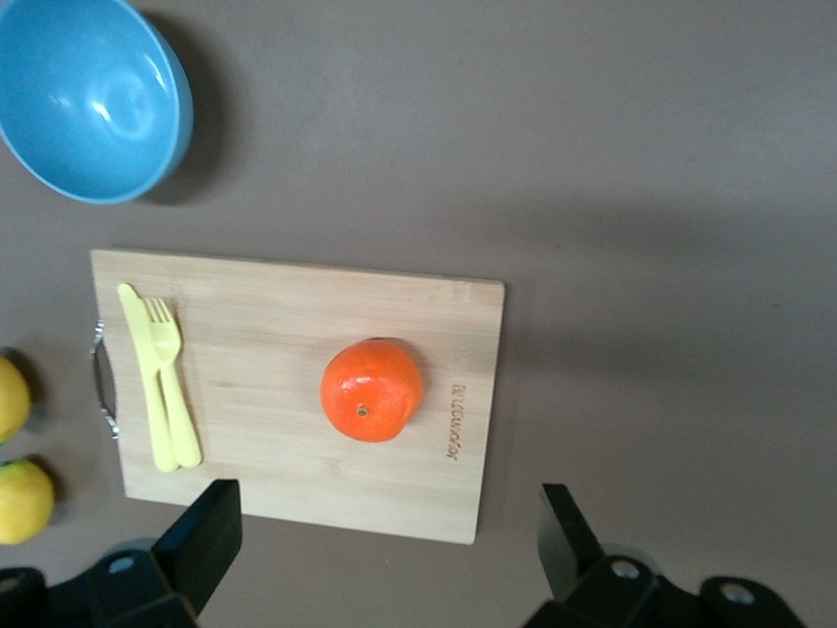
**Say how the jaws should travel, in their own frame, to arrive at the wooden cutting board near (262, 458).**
You'd move 5.2 in to the left, 3.4 in down and 10.9 in forward.

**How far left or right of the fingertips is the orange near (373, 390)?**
It comes to 1.0 in to the left.

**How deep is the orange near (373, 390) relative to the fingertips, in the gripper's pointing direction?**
7.5 in ahead.

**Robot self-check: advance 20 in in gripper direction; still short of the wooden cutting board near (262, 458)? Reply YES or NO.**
NO

